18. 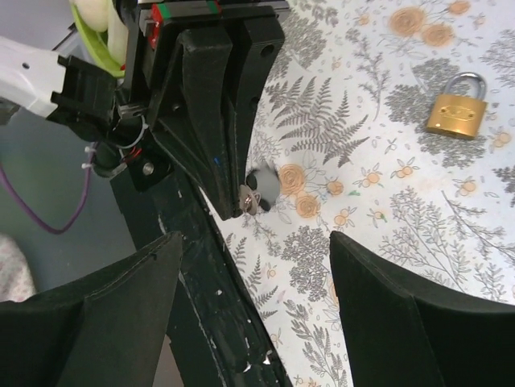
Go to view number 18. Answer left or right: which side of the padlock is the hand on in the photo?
left
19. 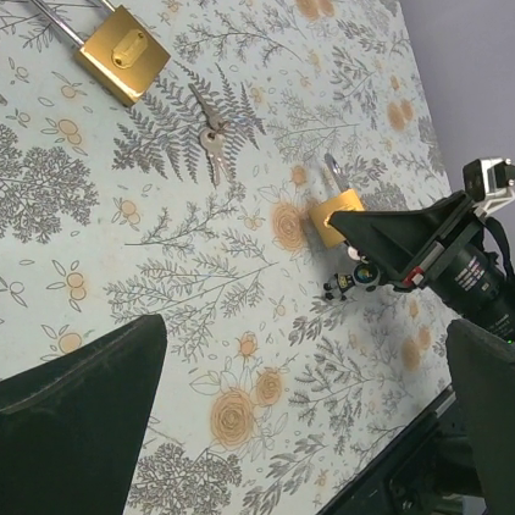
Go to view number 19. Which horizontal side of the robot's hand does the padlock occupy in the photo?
right
